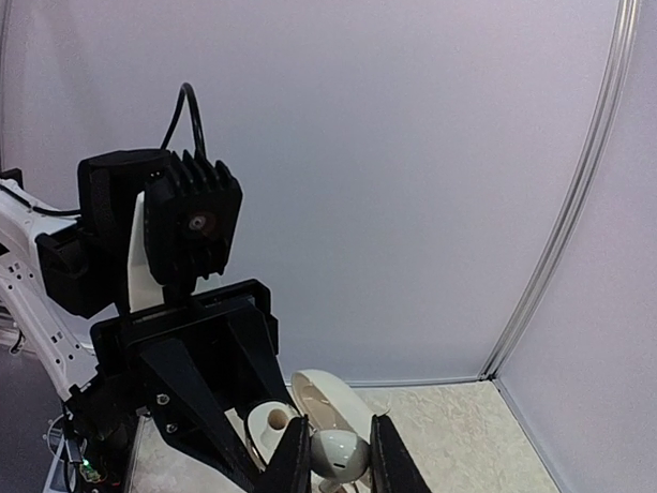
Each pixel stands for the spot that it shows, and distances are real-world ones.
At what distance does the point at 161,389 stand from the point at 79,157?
472 millimetres

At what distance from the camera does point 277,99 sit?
0.467 meters

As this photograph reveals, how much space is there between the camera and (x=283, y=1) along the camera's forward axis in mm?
405

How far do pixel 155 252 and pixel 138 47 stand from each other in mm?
425

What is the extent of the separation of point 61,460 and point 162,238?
0.509 meters

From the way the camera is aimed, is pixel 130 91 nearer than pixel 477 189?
Yes

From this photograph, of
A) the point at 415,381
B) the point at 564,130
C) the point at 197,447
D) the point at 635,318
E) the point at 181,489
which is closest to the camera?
the point at 197,447

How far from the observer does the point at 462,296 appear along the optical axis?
0.679 metres

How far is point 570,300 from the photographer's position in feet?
1.957

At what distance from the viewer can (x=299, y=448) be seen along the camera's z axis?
75mm

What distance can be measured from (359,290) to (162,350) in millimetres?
505

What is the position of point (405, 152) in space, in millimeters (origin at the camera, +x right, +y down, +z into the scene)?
(116, -141, 531)

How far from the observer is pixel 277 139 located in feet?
1.619

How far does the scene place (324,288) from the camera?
616 mm

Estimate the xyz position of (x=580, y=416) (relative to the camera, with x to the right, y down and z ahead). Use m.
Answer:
(0.464, 0.316, 0.514)

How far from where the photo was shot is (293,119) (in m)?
0.484

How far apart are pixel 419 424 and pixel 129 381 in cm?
57.8

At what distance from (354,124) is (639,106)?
51.6 cm

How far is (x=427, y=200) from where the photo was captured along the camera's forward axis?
1.880 ft

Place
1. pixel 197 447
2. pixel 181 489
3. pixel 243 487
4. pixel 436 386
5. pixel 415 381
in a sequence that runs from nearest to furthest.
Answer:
1. pixel 243 487
2. pixel 197 447
3. pixel 181 489
4. pixel 436 386
5. pixel 415 381

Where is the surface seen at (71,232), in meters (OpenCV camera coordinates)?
(-0.231, -0.013, 0.273)

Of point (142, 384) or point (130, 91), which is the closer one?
point (142, 384)

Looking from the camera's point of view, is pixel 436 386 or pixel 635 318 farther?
pixel 436 386
